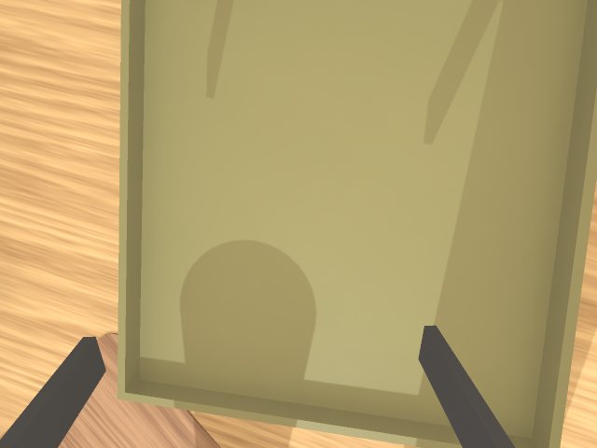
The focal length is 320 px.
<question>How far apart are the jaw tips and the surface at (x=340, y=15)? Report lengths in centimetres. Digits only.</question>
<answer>17.0</answer>
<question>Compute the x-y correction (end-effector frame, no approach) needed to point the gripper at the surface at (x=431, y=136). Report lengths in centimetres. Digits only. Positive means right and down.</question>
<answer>[+8.6, -5.8]</answer>
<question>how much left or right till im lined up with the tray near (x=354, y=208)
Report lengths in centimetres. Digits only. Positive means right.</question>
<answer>+4.7</answer>
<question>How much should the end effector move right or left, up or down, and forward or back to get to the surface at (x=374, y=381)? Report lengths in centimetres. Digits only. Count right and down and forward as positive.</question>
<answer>[+5.8, +7.3, +4.8]</answer>
